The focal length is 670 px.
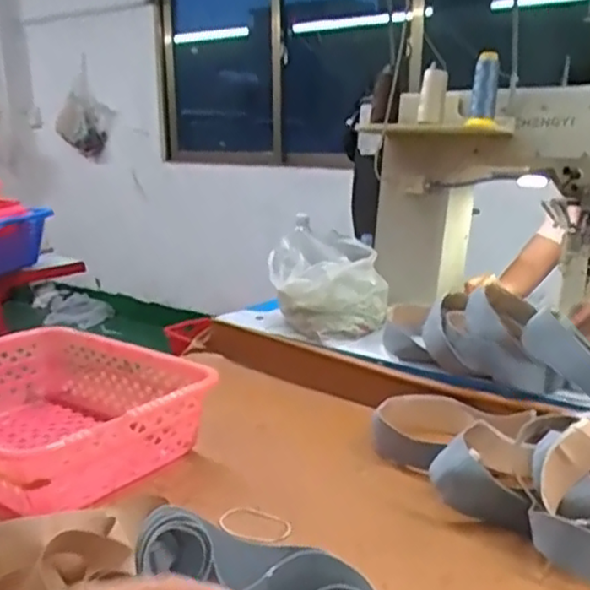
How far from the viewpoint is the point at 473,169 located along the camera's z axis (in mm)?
1238

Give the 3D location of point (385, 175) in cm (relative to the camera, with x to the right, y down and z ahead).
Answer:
(17.7, -23.1, 131.6)

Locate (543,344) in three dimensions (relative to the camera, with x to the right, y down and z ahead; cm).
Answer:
(38.1, 7.6, 101.4)

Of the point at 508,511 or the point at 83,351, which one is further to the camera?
the point at 83,351

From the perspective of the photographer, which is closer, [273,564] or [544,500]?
[273,564]

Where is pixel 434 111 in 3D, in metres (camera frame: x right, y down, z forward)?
(0.248, -0.324, 1.202)

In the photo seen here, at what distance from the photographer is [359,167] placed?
1.36 meters

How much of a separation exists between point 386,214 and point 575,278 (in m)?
0.38

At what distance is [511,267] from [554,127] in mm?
459

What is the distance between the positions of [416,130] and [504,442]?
58.0 centimetres

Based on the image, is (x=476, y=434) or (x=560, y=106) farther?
(x=560, y=106)

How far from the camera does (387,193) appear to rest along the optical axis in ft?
4.31

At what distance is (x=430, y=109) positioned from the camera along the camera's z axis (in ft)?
3.92

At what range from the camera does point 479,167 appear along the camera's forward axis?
4.043 feet

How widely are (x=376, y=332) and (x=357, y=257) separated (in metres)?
0.16

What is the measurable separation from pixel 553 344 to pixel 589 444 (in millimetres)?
288

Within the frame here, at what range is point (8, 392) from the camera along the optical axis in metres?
1.08

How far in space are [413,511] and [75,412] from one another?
1.876ft

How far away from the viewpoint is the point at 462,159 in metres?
1.23

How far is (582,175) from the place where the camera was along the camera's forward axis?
3.641 feet

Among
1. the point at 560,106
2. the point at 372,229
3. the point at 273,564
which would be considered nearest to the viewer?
the point at 273,564

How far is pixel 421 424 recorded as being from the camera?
1.01 meters

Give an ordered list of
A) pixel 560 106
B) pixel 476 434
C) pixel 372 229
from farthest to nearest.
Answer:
pixel 372 229 → pixel 560 106 → pixel 476 434
